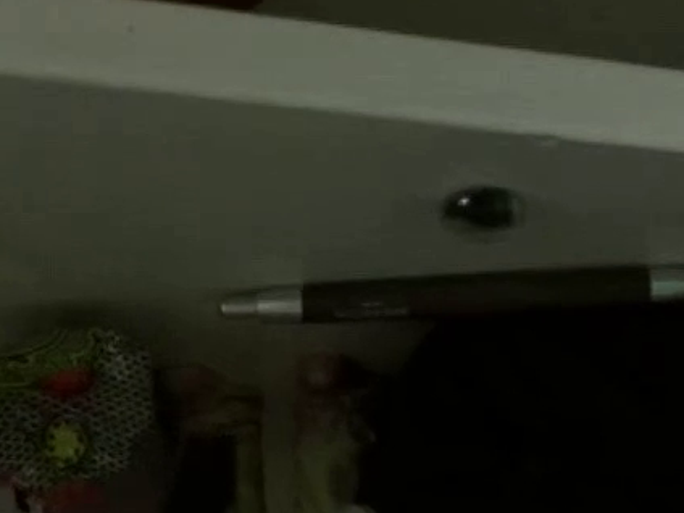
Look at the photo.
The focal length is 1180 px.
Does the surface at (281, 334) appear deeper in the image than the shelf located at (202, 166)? yes
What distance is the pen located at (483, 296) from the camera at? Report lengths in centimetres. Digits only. 30.6
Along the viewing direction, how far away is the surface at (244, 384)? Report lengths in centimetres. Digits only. 38.9
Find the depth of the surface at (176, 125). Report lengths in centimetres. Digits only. 23.8
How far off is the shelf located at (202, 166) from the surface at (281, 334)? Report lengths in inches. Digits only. 4.1
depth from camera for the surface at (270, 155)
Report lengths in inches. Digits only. 9.8
